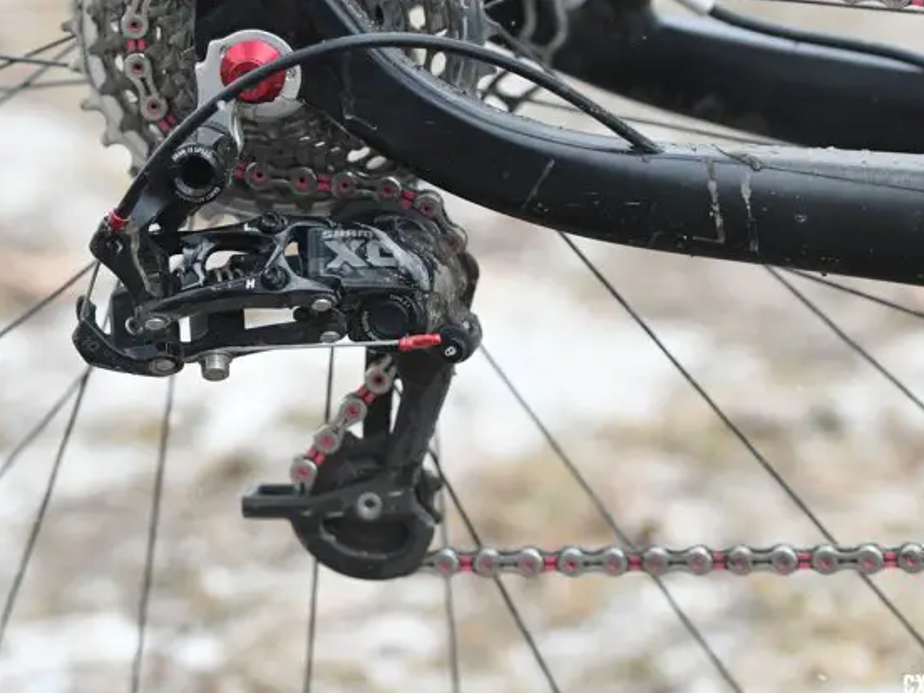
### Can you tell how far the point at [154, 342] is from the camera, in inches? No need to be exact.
28 in

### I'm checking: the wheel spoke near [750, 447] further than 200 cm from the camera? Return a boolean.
false

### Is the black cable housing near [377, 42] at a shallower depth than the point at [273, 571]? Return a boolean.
true

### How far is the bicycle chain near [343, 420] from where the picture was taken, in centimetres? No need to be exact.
77 cm

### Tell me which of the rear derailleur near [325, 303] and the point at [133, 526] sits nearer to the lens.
the rear derailleur near [325, 303]

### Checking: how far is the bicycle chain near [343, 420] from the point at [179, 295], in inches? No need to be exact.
3 in

